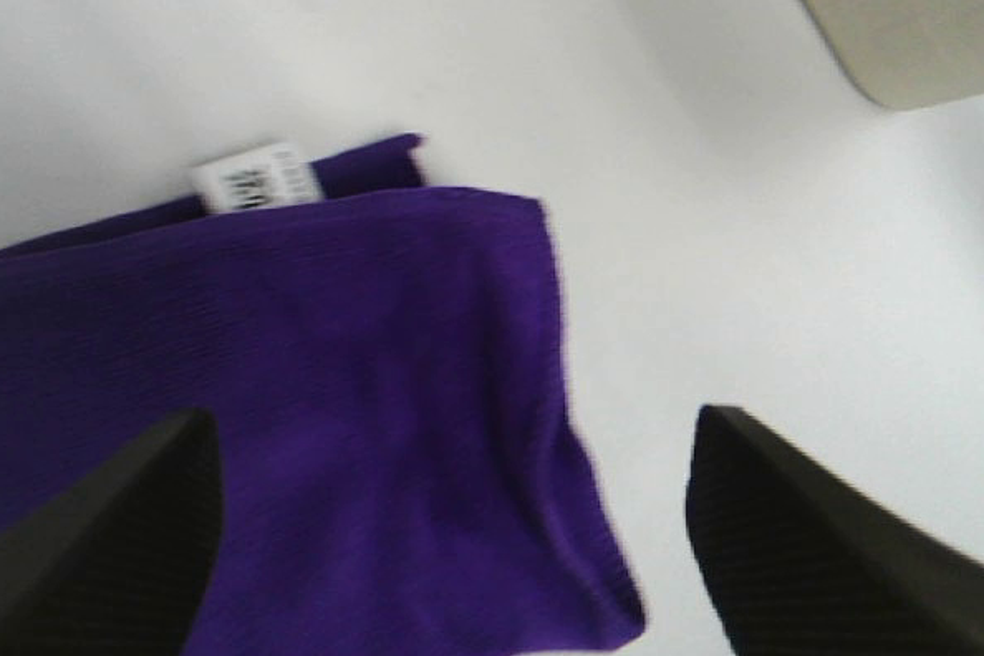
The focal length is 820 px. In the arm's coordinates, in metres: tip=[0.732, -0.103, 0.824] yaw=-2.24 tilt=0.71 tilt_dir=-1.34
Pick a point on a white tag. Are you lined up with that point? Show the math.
White tag: at (254, 181)
Going straight down, the gripper lands at: (271, 435)
Offset right in the picture ≈ -0.007 m
Offset up in the picture ≈ 0.062 m
Picture right, in the arm's axes = (cos(yaw), sin(yaw)) = (cos(-2.24), sin(-2.24)) = (-0.620, -0.784)
Picture up, in the arm's axes = (-sin(yaw), cos(yaw)) = (0.784, -0.620)
Move = offset right × picture right + offset up × picture up = -0.007 × (-0.620, -0.784) + 0.062 × (0.784, -0.620) = (0.053, -0.033) m
Goal = tip + move = (0.732, -0.103) + (0.053, -0.033) = (0.785, -0.136) m
Length of the move = √(0.053² + (-0.033)²) = 0.062 m
Lined up (within 0.02 m)? 0.062 ≥ 0.02, so no
